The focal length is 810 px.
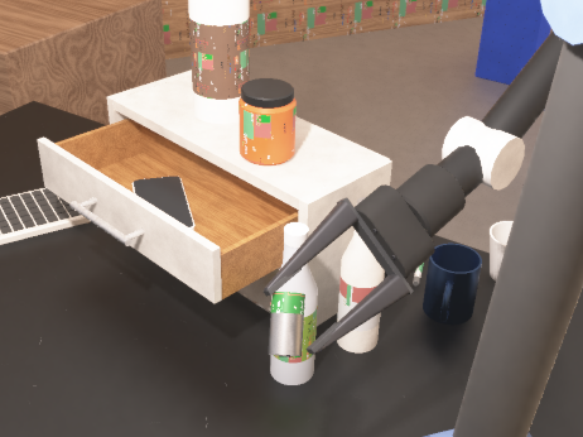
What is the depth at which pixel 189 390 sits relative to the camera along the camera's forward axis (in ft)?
3.535

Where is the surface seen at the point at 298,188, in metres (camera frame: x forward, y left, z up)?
(1.090, -0.009, 0.040)

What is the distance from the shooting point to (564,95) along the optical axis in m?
0.541

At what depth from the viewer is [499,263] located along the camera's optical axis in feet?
4.160

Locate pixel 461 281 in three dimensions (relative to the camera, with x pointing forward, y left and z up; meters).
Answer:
(1.157, -0.245, -0.090)

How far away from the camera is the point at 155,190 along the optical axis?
1258mm

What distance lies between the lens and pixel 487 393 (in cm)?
71.7

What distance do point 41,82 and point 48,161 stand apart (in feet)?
2.676

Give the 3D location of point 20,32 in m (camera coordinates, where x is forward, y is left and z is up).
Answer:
(1.974, 0.647, 0.446)

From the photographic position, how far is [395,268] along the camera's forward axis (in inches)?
33.27

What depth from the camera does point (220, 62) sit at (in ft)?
3.930

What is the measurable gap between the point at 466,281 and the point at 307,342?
0.863 feet

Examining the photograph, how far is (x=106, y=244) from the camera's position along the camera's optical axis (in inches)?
53.60

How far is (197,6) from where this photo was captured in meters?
1.164
